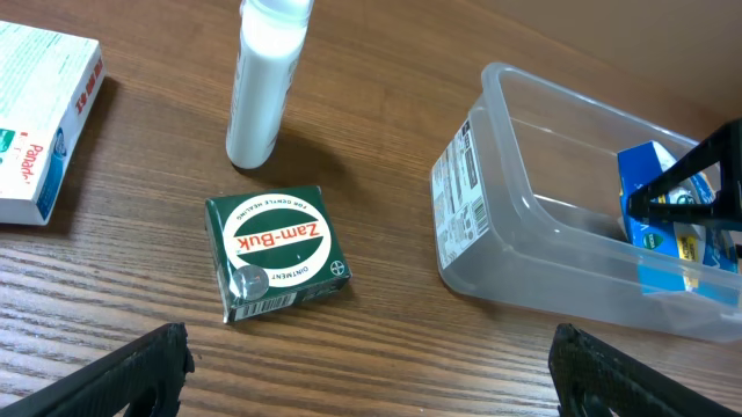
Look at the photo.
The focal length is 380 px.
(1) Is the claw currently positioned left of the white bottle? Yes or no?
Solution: no
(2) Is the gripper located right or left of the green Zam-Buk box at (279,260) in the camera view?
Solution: right
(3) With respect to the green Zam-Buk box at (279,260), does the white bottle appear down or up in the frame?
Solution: up
